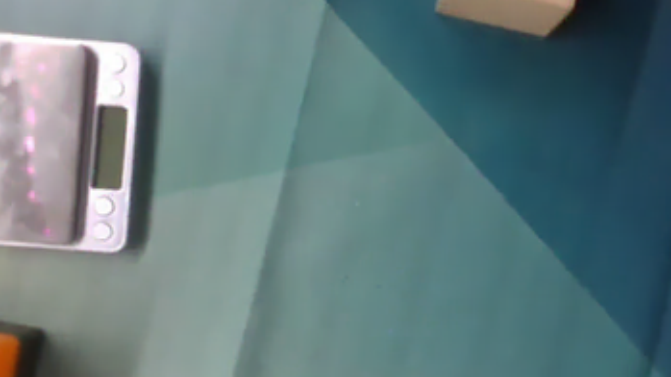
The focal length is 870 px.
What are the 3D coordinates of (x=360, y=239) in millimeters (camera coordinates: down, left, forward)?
(26, -13, 442)

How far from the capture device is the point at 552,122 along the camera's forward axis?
441 millimetres

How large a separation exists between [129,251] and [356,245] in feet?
0.377

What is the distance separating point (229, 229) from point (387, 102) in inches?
4.07

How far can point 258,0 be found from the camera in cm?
45.0

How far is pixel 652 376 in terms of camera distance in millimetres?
432

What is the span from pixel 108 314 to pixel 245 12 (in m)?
0.168

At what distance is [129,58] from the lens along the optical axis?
0.440 m

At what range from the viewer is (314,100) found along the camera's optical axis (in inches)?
17.59

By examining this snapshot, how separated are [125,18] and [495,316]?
242 millimetres

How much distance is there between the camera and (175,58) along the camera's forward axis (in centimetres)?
45.1

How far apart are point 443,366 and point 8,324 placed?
219 mm

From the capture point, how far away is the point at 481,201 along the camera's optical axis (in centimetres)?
44.1

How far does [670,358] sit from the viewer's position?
432 millimetres

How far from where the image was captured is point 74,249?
17.22 inches

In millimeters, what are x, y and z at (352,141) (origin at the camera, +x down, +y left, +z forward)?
(-24, -9, 445)

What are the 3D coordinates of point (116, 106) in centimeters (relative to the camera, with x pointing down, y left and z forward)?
(-4.0, 10.8, 44.0)

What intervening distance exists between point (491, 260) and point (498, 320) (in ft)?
0.100
